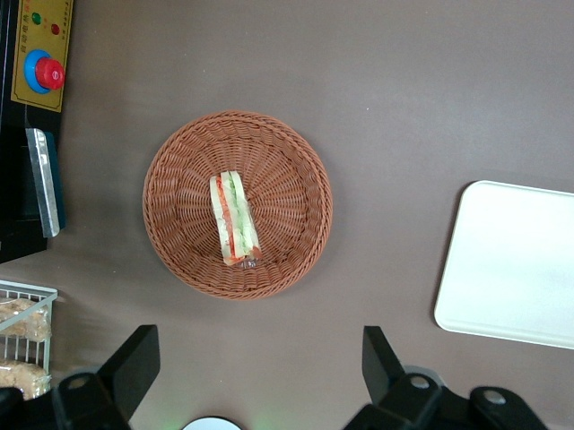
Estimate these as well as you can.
Would you say point (x=489, y=260) sits under 50 inches away from the camera?
Options: Yes | No
=> Yes
Tell me how far into the scene point (x=13, y=328) sits, measured from the camera.
Options: 23.5 inches | 38.9 inches
=> 23.5 inches
Tell me how far into the scene point (x=500, y=228) sits, measured from the camera.
Options: 37.6 inches | 62.5 inches | 22.6 inches | 13.6 inches
=> 22.6 inches
